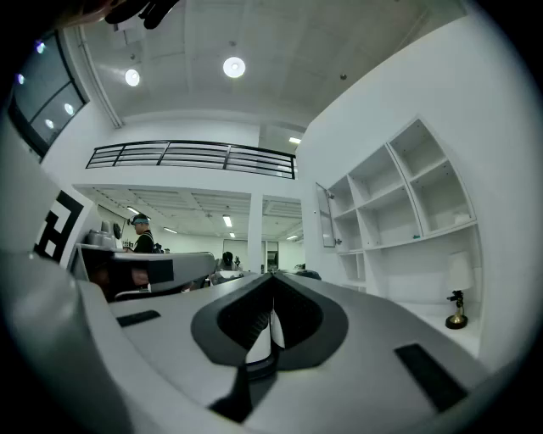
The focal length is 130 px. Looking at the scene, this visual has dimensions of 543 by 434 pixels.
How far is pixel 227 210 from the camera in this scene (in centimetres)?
360.7

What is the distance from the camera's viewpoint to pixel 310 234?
2013 millimetres

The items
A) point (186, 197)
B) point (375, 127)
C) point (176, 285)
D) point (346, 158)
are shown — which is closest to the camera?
point (176, 285)

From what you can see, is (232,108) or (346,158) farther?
(232,108)

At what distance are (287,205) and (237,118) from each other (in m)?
3.043

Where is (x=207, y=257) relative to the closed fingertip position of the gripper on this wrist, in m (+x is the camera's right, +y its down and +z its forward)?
(-0.062, -0.007, 0.013)

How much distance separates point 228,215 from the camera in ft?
11.160

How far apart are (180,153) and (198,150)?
0.420 metres

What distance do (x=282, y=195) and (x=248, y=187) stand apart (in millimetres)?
672

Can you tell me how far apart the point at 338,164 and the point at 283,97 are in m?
4.002

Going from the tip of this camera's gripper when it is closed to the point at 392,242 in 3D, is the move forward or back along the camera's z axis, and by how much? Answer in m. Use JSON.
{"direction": "forward", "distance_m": 0.645}

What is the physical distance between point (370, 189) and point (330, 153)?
871 millimetres

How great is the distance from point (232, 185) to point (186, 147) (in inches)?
65.38

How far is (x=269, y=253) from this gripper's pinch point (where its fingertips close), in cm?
747.8

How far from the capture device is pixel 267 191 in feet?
7.811

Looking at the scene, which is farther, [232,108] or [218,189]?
[232,108]

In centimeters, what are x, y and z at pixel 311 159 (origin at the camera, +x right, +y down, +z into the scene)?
(67.1, -95.1, 214.7)

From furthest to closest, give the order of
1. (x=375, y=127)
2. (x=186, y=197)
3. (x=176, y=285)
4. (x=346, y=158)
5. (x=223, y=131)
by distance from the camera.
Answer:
(x=223, y=131)
(x=186, y=197)
(x=346, y=158)
(x=375, y=127)
(x=176, y=285)

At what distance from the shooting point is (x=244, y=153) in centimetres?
273.3

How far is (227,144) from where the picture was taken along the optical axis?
2.710m

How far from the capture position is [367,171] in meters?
0.919

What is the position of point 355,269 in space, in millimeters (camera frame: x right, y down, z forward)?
(743, 518, 1011)

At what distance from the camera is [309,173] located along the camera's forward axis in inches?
86.96

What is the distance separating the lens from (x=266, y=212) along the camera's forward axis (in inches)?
132.34

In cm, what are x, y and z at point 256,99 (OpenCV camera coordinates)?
(-55.6, -360.6, 327.4)

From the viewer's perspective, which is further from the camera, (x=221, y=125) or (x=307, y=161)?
(x=221, y=125)

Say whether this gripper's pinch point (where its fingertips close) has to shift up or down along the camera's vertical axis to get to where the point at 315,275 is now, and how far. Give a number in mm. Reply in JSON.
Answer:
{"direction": "down", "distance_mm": 657}
